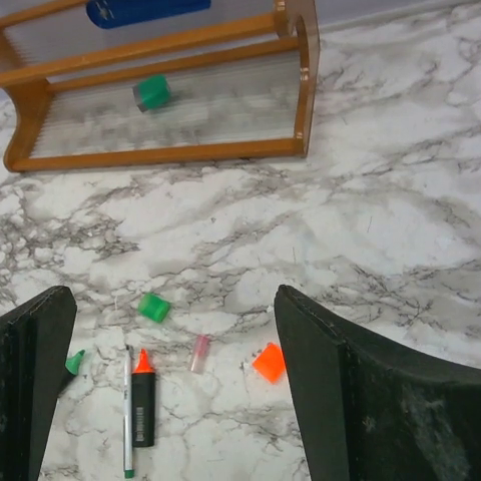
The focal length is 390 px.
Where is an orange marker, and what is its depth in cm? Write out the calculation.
Location: (142, 380)
Edge pixels: (143, 349), (143, 446)
Size in the image = 446 − 349 = 97 px
True size ≈ 9.8 cm
Depth = focal length × true size ÷ size in the image = 390 × 9.8 ÷ 97 = 39.4 cm
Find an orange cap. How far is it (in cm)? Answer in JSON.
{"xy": [270, 363], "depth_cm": 38.5}
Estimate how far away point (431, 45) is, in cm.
46.7
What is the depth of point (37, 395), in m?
0.113
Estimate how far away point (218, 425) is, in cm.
38.8
